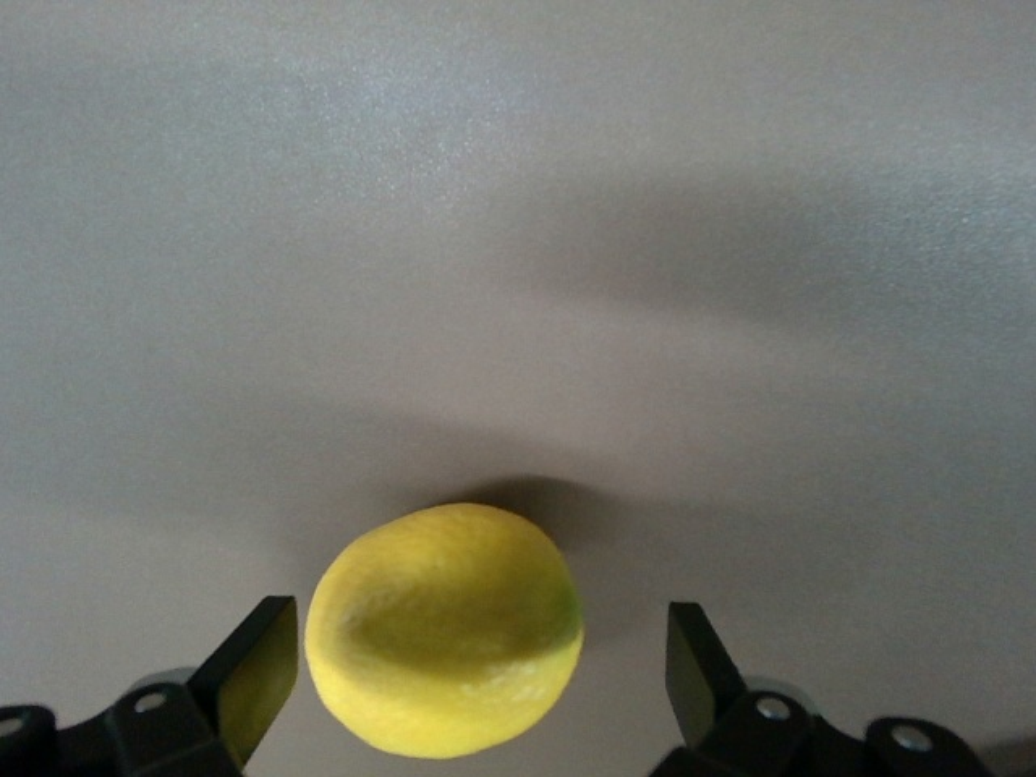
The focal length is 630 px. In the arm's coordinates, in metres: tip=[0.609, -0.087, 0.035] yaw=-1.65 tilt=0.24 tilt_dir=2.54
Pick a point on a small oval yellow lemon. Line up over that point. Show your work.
Small oval yellow lemon: at (445, 628)
Spot straight below the gripper: (483, 632)
Offset right in the picture ~ -0.005 m
Offset up in the picture ~ 0.014 m
Picture right, in the arm's axes = (cos(yaw), sin(yaw)) = (cos(-1.65), sin(-1.65)) = (-0.079, -0.997)
Picture up, in the arm's axes = (-sin(yaw), cos(yaw)) = (0.997, -0.079)
Move = offset right * picture right + offset up * picture up = -0.005 * (-0.079, -0.997) + 0.014 * (0.997, -0.079) = (0.014, 0.004) m
New position = tip + move = (0.609, -0.087) + (0.014, 0.004) = (0.623, -0.083) m
Length of the move = sqrt(0.014**2 + 0.004**2) = 0.015 m
Lined up before moving (within 0.02 m)? 0.015 < 0.02, so yes
